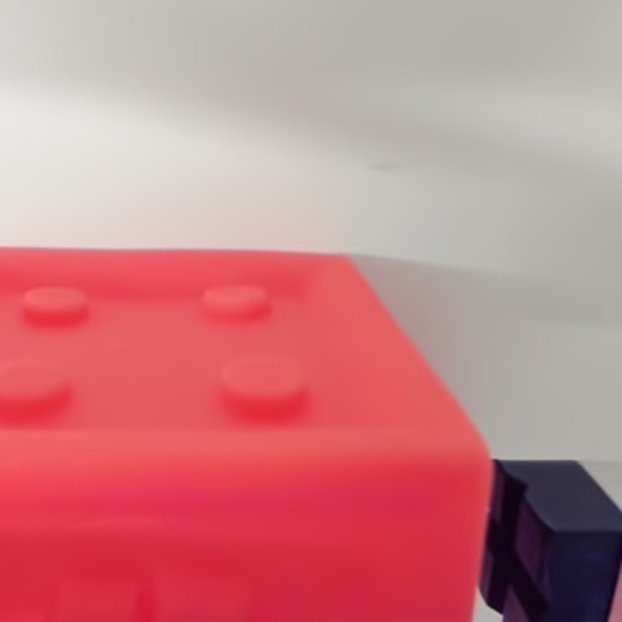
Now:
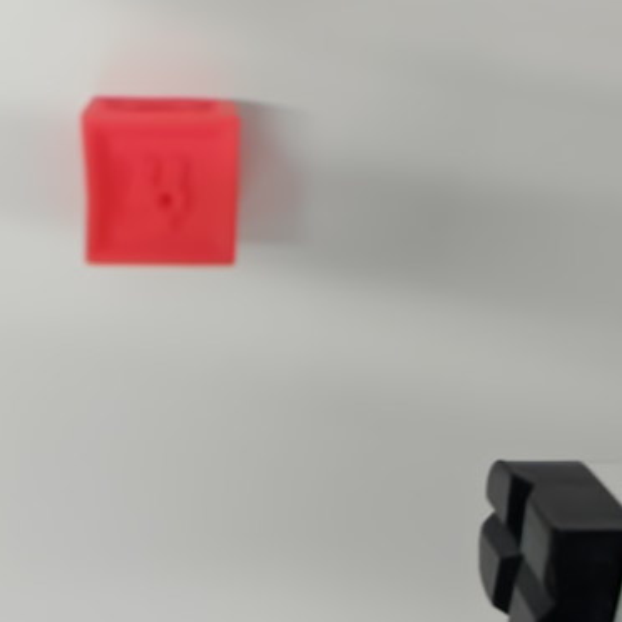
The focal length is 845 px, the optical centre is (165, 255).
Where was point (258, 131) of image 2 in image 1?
[434, 340]
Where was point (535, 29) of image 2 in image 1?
out of view
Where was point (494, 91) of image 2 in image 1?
out of view
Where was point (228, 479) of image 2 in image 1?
out of view
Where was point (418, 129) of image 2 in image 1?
out of view
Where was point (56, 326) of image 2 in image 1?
out of view
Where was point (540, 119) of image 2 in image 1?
out of view
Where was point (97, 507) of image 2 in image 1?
out of view
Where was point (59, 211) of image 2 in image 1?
out of view
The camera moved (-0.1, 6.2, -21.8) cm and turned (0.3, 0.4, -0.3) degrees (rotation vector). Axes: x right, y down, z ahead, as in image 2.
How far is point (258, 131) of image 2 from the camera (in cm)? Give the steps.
Same point in image 1: (434, 340)
Lens distortion: small
Without the rotation = (434, 340) rotated by (-0.3, -0.4, 0.3) degrees = (427, 346)
Disparity in y = 346 - 131 = 215 px
Pixels from centre = 346 - 255 = 91 px
Depth = (focal length × move down - pixels from centre × move ahead) / disparity = (845 × 6.2 - 91 × (-21.8)) / 215 = (5239 - (-1983.8)) / 215 = 7222.8 / 215 = 33.6 cm
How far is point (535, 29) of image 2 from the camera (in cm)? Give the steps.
Same point in image 1: out of view, so can't triangulate
Depth ≈ 32.3 cm
